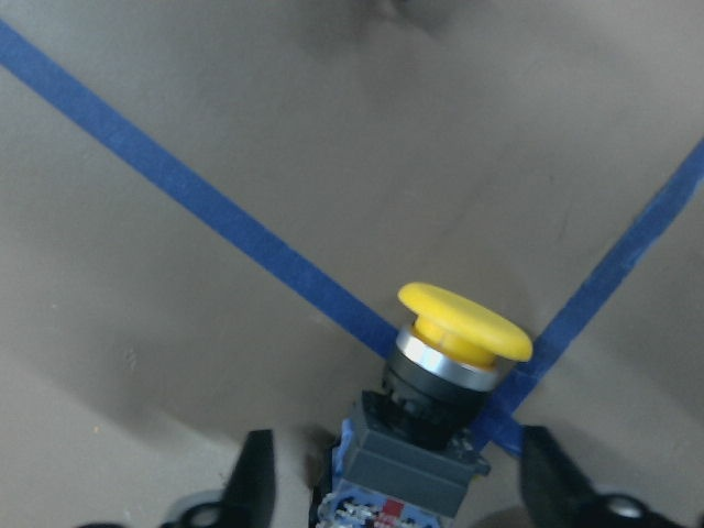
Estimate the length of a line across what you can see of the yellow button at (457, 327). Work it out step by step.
Real span ≈ 3.6 cm
Edge pixels: (399, 298), (523, 360)
Span in pixels = √((523 − 399)² + (360 − 298)²) = 139 px
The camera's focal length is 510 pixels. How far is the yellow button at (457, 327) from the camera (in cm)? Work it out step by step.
Depth = focal length × real span / span in pixels = 510 × 3.6 / 139 = 13.2 cm
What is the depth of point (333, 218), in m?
0.156
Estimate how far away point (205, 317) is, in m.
0.157
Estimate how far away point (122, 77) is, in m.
0.147
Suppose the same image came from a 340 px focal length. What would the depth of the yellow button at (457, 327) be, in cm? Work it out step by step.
Depth = focal length × real span / span in pixels = 340 × 3.6 / 139 = 8.8 cm
